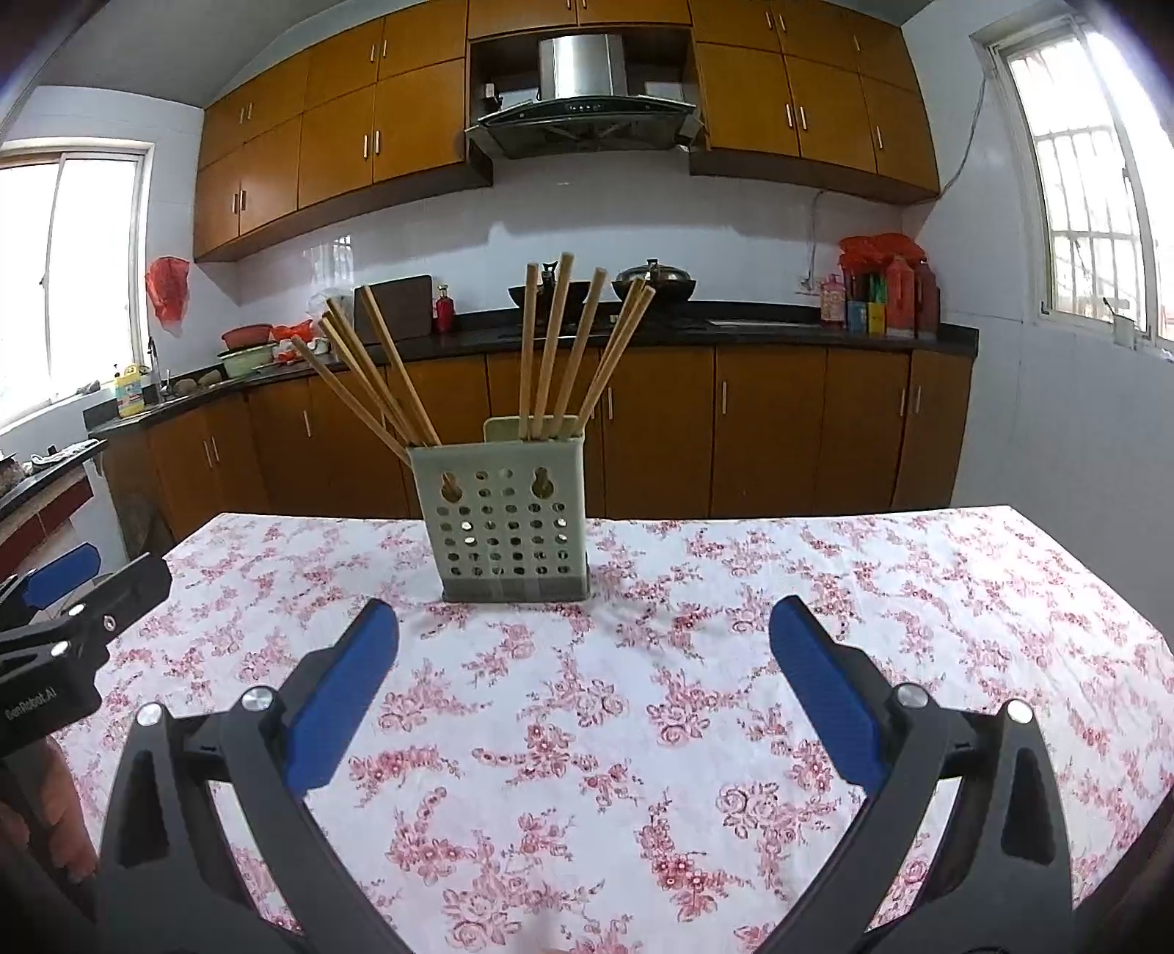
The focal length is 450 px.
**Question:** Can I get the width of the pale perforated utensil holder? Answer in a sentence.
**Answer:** I'd put it at 12.7 cm.

